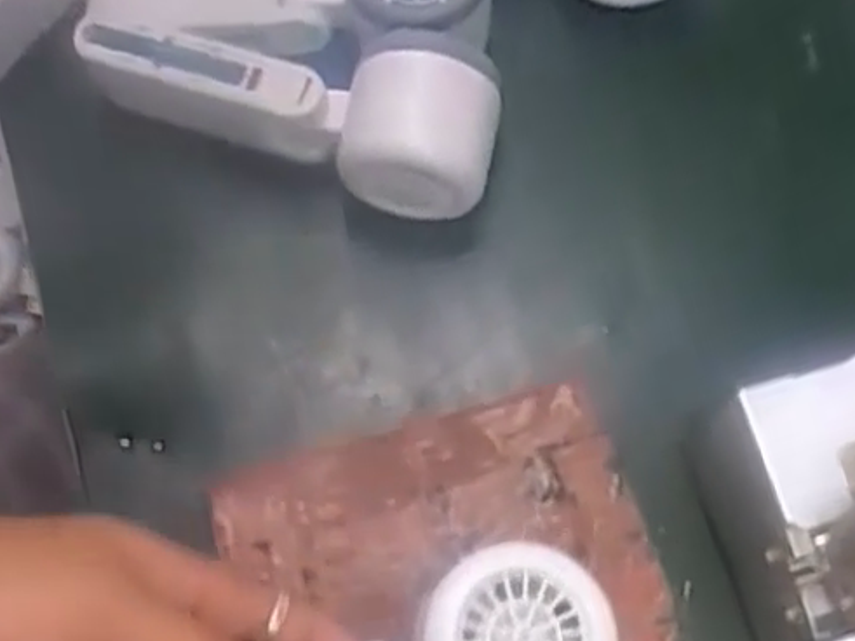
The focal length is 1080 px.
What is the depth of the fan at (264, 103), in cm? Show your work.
Endpoints: (86, 69), (500, 95)
Real size ≈ 16.1 cm
Size in pixels = √((500 - 86)² + (95 - 69)²) = 415 px
Distance from the camera = focal length × real size / size in pixels = 1080 × 16.1 / 415 = 41.9 cm
